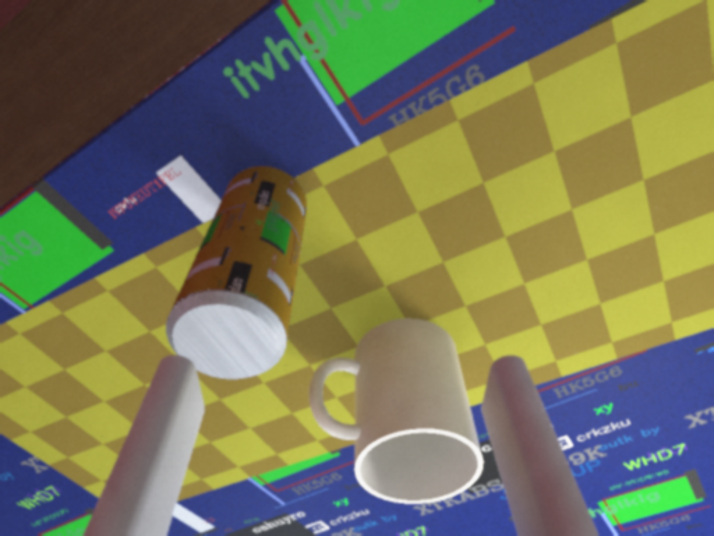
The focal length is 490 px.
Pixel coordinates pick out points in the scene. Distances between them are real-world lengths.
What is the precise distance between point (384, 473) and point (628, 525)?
39.5 cm

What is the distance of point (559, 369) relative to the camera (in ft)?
1.385

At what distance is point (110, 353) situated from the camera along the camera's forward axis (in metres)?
0.407

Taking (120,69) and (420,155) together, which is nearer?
(420,155)

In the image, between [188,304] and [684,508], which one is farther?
[684,508]

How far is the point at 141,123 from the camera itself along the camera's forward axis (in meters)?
0.296

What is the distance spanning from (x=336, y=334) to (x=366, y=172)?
142mm

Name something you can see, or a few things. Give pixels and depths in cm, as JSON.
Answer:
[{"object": "mug", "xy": [405, 401], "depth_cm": 32.3}, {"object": "can", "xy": [243, 278], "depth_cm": 21.5}]

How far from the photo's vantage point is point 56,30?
111.9 cm

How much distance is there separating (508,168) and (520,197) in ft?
0.079

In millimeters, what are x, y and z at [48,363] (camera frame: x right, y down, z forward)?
(-258, 80, 413)

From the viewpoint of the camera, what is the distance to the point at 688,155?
0.311 metres

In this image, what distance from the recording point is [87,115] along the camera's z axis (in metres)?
1.231

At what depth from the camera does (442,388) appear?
0.335 meters

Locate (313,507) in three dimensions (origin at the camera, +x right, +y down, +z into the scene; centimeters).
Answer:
(-4.9, 26.5, 54.8)

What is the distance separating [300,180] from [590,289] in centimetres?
23.1

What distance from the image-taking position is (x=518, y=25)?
0.876 feet
